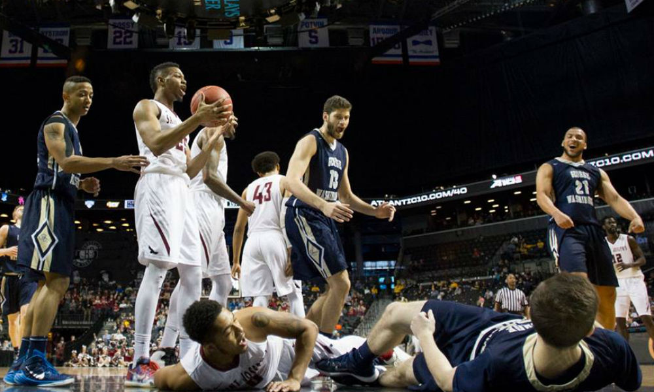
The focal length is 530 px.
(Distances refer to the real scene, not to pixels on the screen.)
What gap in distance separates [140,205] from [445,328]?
6.69 feet

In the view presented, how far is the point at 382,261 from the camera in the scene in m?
32.3

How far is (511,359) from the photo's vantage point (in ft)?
6.84

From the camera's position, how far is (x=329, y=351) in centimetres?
324

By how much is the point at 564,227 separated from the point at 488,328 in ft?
6.86

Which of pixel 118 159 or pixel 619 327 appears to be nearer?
pixel 118 159

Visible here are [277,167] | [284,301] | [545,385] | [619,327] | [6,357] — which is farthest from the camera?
[284,301]

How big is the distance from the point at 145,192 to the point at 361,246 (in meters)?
27.3

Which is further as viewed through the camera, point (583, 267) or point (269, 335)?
point (583, 267)

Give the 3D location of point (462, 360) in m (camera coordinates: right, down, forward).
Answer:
(0.64, 0.79, 2.53)

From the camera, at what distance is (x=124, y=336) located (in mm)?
15188

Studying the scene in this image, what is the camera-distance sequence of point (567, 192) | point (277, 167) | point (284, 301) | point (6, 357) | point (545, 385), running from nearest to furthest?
point (545, 385)
point (567, 192)
point (277, 167)
point (6, 357)
point (284, 301)

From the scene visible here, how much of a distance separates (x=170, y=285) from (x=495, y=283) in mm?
12787

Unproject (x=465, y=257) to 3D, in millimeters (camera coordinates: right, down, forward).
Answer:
(6367, 2815, 24453)

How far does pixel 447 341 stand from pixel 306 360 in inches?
28.2

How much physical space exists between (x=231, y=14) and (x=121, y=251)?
22357 millimetres

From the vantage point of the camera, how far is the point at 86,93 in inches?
141

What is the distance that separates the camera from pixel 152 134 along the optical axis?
331cm

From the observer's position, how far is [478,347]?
2.45 metres

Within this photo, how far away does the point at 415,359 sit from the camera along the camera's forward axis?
108 inches

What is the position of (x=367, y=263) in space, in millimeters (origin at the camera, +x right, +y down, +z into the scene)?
(2375, 3998, 31375)

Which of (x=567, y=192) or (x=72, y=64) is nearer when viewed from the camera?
(x=567, y=192)

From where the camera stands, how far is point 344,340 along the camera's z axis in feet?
11.5
